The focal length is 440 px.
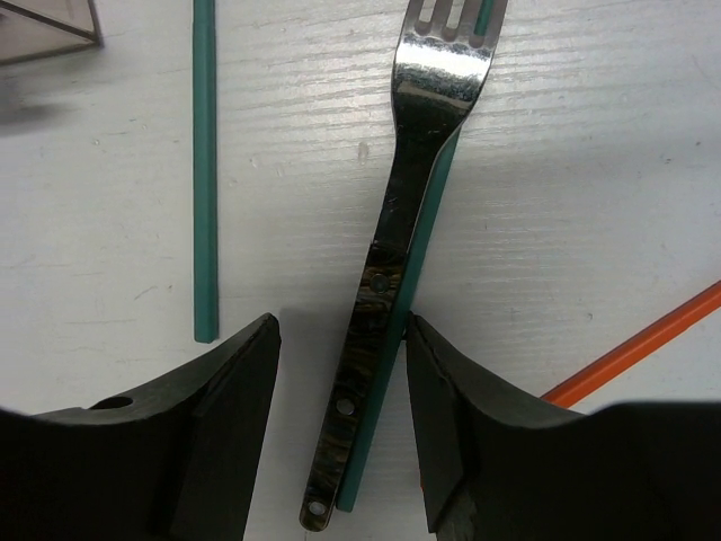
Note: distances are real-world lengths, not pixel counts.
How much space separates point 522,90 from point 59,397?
0.666ft

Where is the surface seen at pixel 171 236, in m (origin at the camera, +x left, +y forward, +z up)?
(0.066, 0.153, 0.014)

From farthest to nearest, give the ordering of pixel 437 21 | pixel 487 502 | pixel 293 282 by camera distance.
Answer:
1. pixel 293 282
2. pixel 437 21
3. pixel 487 502

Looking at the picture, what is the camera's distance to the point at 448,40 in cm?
12.3

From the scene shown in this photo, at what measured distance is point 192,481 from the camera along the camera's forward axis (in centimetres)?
7.3

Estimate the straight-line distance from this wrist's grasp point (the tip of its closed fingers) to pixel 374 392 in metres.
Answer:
0.027

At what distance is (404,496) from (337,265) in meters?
0.093

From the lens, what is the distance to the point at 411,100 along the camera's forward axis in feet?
0.414

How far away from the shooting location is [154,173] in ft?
0.486

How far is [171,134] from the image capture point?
0.473 feet

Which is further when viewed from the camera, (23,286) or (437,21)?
(23,286)

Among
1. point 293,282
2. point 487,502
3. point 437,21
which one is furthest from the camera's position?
point 293,282

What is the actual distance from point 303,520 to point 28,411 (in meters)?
0.121

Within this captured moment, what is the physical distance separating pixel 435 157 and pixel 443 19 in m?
0.038

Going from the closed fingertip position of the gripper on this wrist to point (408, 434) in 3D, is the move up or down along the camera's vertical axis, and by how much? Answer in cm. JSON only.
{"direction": "down", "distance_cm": 4.1}

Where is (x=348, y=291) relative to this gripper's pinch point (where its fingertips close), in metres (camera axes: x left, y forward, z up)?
(-0.002, 0.001, 0.012)

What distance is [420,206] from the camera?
0.134m

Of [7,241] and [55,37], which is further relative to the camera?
[7,241]

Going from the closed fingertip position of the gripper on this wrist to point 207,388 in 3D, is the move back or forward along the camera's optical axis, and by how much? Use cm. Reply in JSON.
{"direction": "back", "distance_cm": 6.4}

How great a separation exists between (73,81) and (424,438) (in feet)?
0.512

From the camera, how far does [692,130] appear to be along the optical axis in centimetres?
12.7

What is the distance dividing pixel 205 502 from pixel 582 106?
0.457 feet

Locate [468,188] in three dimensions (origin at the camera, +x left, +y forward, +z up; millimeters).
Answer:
(-33, 138, 28)

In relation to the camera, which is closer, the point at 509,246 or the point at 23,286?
the point at 509,246

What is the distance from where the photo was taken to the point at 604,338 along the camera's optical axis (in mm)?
144

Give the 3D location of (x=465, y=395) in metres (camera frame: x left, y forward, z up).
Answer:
(-0.019, 0.081, -0.022)

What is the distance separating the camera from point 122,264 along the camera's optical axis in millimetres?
158
